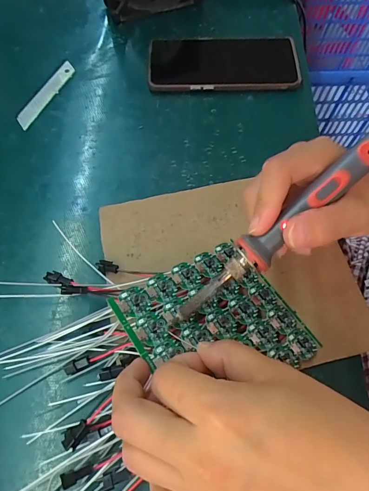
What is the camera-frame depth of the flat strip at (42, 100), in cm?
36.9
